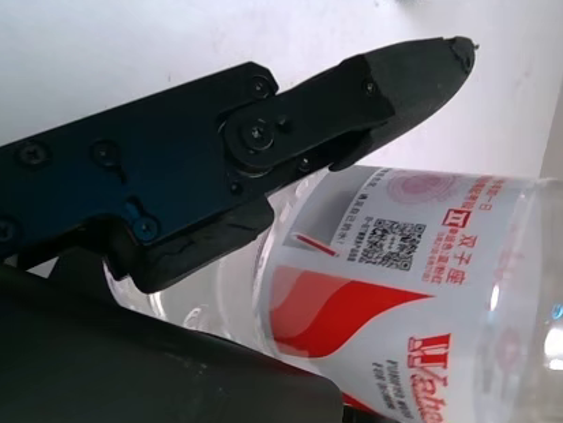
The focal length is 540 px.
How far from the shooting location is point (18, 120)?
13.8 centimetres

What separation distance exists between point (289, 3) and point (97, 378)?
19.1cm

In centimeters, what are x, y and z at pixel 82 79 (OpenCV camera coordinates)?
(-5.4, -3.5, 15.0)

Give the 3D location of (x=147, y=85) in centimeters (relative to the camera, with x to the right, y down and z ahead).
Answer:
(-4.0, -3.8, 16.8)

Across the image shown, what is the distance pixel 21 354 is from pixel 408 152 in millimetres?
300

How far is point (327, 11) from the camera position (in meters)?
0.242

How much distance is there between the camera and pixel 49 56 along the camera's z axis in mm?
143

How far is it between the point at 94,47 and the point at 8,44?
0.078 feet

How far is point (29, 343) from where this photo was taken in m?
0.055

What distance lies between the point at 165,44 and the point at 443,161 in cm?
27.4

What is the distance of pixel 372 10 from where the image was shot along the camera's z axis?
0.902ft

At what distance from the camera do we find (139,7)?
163mm

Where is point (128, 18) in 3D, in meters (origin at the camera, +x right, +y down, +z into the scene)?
(-0.044, -0.055, 0.160)

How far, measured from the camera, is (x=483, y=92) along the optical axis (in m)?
0.461

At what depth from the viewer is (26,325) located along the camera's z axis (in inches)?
2.17

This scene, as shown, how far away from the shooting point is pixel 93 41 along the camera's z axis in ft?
0.499
